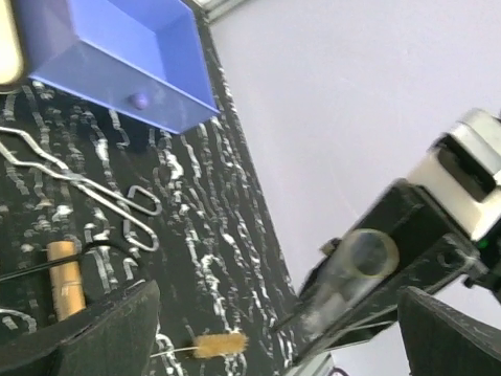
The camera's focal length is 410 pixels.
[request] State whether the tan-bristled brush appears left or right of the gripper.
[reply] Left
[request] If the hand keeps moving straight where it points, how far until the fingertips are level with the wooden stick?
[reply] 12 cm
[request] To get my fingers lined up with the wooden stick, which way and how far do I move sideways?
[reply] 19 cm to the left
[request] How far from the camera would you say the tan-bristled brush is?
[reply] 50 cm
